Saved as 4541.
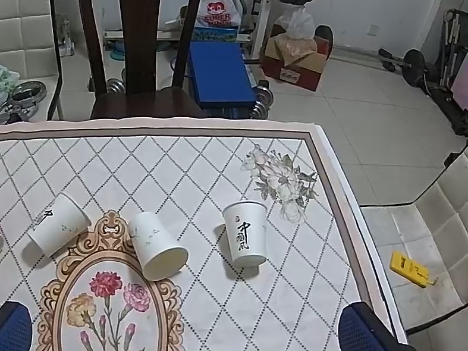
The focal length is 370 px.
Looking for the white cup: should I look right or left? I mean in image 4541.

Left.

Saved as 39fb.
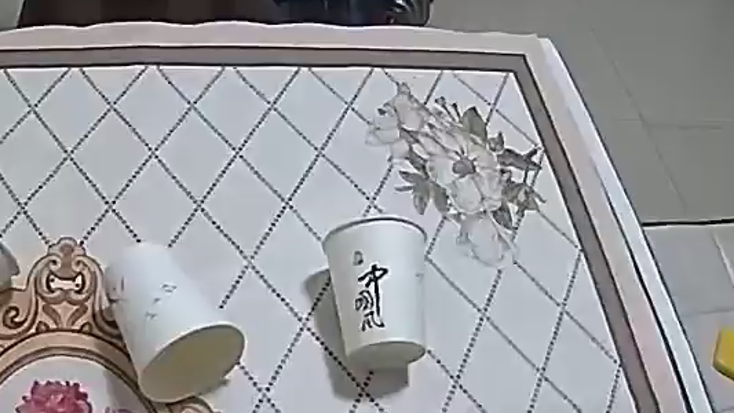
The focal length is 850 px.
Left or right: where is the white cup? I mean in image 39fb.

Left.

